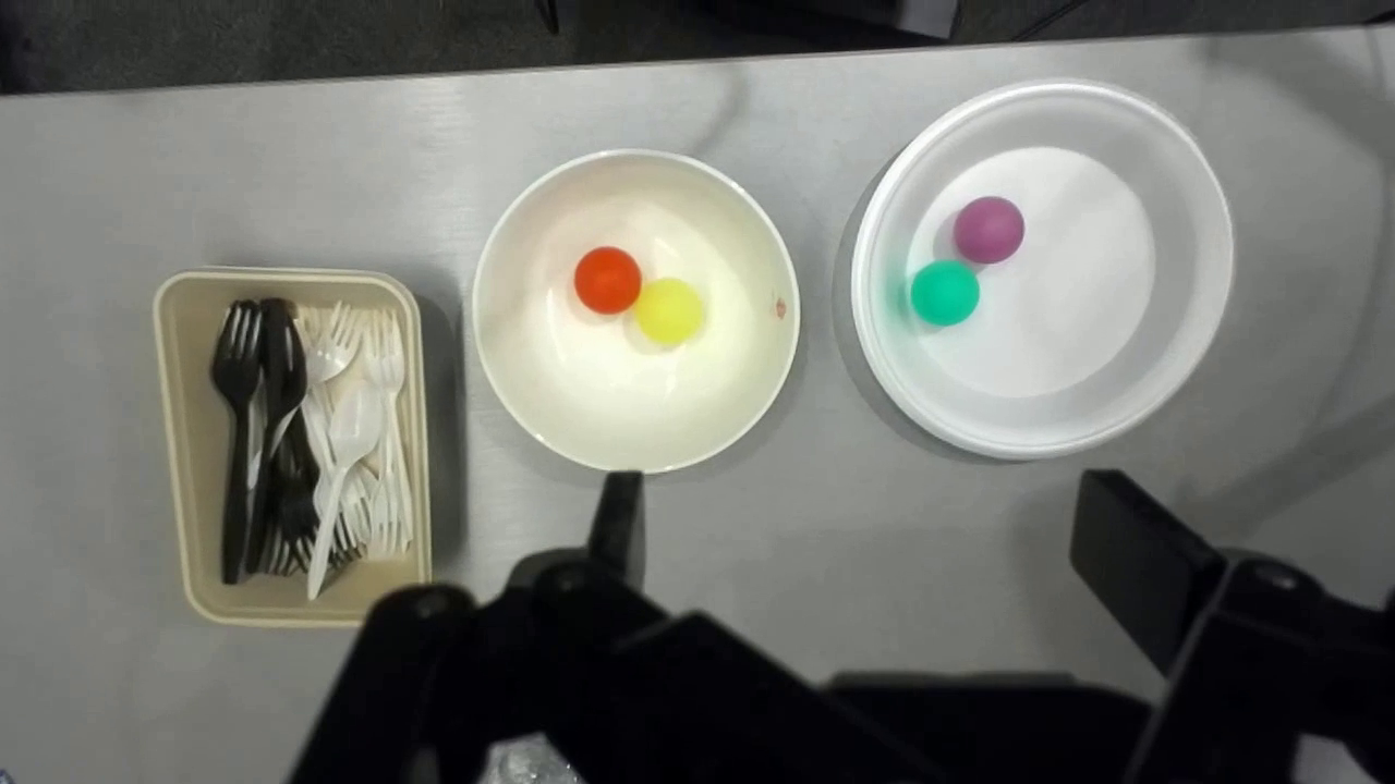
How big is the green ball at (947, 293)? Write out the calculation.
Actual size ≈ 3.9 cm
Edges: (911, 293), (979, 293)
Apparent size = 979 - 911 = 68 px
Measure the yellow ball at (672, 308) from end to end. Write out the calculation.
Actual size ≈ 3.9 cm
Edges: (639, 328), (696, 294)
Apparent size = √((696 - 639)² + (328 - 294)²) = 66 px
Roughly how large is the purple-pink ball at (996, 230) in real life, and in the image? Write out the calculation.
Actual size ≈ 3.9 cm
Edges: (954, 230), (1023, 230)
Apparent size = 1023 - 954 = 69 px
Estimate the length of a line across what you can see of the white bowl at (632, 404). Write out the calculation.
Actual size ≈ 17.8 cm
Edges: (473, 311), (799, 311)
Apparent size = 799 - 473 = 326 px
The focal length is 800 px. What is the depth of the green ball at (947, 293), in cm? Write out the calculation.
Distance = focal length × actual size / apparent size = 800 × 3.9 / 68 = 45.9 cm
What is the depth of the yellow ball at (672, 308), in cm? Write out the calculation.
Distance = focal length × actual size / apparent size = 800 × 3.9 / 66 = 47.3 cm
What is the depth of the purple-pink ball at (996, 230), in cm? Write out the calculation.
Distance = focal length × actual size / apparent size = 800 × 3.9 / 69 = 45.2 cm
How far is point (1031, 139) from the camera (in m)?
0.481
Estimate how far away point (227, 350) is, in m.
0.490
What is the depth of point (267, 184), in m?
0.492
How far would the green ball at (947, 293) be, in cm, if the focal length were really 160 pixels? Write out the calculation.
Distance = focal length × actual size / apparent size = 160 × 3.9 / 68 = 9.2 cm
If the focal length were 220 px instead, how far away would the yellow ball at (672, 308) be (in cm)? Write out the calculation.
Distance = focal length × actual size / apparent size = 220 × 3.9 / 66 = 13.0 cm
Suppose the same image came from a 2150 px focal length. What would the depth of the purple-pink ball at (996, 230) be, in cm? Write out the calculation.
Distance = focal length × actual size / apparent size = 2150 × 3.9 / 69 = 121.5 cm
